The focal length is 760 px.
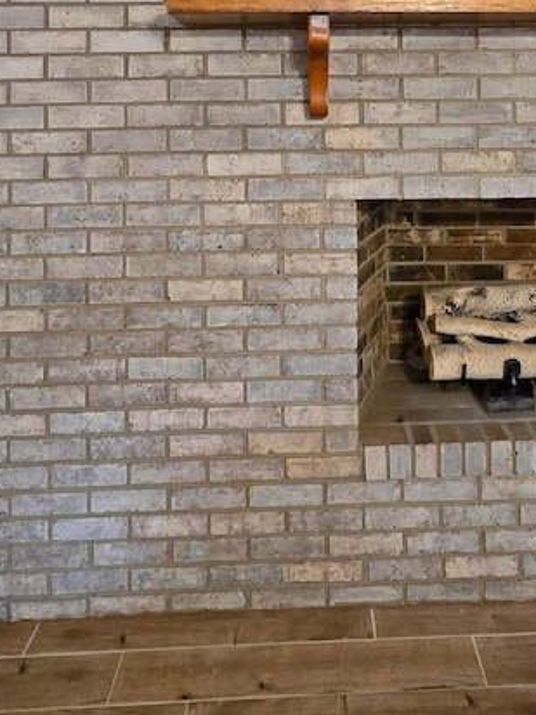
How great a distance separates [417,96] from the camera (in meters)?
1.98

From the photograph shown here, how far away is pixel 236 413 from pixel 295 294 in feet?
1.19

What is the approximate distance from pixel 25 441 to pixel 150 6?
1229mm

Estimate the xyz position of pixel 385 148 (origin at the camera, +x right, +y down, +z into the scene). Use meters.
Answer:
(0.32, -0.57, 2.01)

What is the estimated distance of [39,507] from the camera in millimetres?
2226

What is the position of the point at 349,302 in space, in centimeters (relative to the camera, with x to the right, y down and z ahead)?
(23, -16, 211)

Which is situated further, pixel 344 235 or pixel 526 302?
pixel 526 302

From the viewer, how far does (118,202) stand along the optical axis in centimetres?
207

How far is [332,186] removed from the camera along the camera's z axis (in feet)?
6.69

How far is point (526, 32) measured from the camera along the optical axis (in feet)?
6.36

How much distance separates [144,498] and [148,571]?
198 mm

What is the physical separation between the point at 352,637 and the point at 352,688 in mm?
180

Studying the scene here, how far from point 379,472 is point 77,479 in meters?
0.82

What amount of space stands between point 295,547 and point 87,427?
2.15ft

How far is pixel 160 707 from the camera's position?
6.38 feet

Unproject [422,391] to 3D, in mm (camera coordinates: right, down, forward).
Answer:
(511, 99, 2544)

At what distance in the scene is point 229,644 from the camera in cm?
213

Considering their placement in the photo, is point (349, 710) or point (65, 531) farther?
point (65, 531)

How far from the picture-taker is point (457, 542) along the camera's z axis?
222 cm

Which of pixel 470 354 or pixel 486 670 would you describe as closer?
pixel 486 670

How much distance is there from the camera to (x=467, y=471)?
85.9 inches
